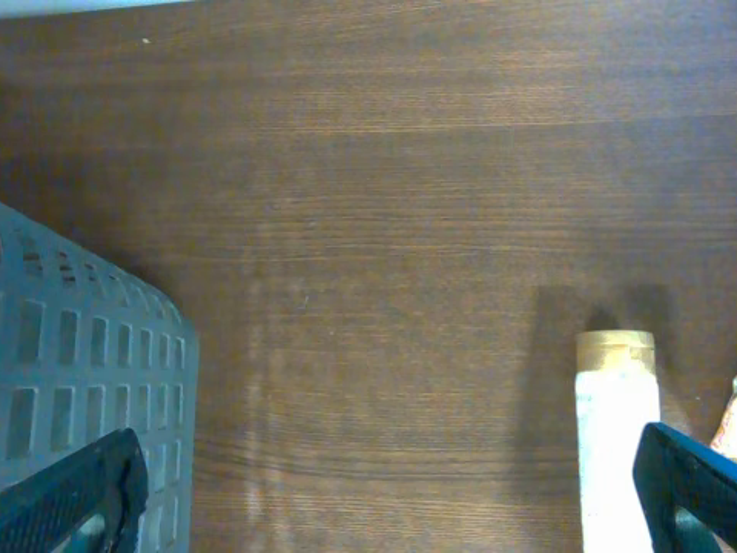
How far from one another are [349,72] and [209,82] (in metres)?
0.130

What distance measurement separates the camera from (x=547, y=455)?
0.344 meters

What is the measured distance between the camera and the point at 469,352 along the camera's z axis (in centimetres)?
36.9

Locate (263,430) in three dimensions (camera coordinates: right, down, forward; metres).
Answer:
(-0.080, 0.118, 0.384)

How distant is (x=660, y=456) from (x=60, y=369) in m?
0.243

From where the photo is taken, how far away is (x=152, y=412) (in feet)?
1.051

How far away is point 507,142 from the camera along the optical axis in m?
0.399

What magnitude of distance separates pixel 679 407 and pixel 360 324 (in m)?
0.236

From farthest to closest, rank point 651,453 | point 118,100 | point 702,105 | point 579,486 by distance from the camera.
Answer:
1. point 118,100
2. point 702,105
3. point 579,486
4. point 651,453

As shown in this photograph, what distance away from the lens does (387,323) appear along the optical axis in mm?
385

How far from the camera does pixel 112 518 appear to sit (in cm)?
9.0

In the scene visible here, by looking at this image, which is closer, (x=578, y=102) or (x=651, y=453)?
(x=651, y=453)

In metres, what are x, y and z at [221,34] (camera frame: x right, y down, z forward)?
(-0.136, -0.225, 0.469)

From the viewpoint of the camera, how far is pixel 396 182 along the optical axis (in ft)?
1.338

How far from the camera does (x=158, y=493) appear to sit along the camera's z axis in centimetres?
32.9

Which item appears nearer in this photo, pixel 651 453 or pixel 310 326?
pixel 651 453

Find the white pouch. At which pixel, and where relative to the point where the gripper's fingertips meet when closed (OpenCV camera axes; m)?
(618, 438), offset (0.150, 0.066, 0.202)

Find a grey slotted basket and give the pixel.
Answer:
(23, 354)

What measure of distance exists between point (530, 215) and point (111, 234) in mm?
356
